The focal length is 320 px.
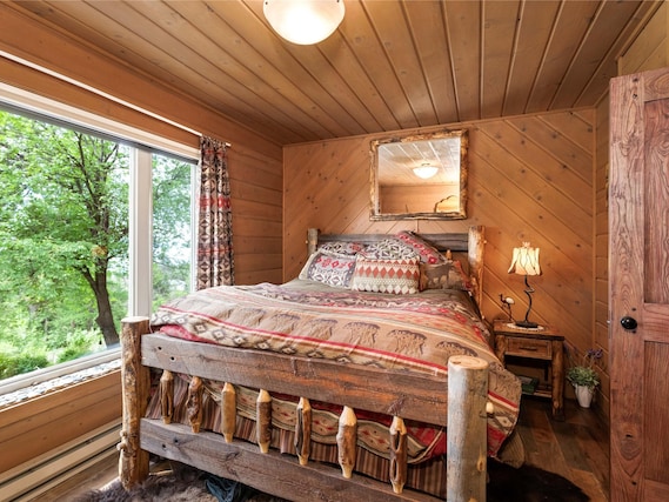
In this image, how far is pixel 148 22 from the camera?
1.65 m

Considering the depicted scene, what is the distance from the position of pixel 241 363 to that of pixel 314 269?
61.4 inches

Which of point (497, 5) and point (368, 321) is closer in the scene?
point (368, 321)

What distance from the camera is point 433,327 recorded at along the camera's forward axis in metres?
1.25

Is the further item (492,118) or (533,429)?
(492,118)

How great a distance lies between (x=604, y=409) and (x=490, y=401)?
6.37 feet

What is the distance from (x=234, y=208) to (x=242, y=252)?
435 millimetres

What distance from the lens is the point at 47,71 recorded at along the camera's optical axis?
5.34 feet

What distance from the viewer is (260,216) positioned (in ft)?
11.2

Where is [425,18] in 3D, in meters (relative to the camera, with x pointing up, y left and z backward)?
(1.20, -0.46, -1.67)

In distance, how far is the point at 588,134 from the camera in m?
2.73

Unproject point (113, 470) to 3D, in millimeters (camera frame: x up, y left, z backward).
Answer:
(-1169, 1177, -1637)

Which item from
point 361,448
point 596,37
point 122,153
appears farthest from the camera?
point 122,153

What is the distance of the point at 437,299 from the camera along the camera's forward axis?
200cm

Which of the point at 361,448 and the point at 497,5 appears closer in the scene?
the point at 361,448

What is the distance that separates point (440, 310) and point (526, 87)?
1953 millimetres

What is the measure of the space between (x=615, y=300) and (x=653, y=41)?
4.22 feet

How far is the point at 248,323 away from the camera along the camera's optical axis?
54.0 inches

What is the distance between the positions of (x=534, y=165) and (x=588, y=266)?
37.7 inches

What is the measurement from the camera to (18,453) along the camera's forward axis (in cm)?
153

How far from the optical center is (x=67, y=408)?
5.72 feet

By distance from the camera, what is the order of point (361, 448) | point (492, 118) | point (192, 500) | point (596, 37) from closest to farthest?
point (361, 448)
point (192, 500)
point (596, 37)
point (492, 118)

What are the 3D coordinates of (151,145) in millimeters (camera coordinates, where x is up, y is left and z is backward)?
(769, 1339, -2257)
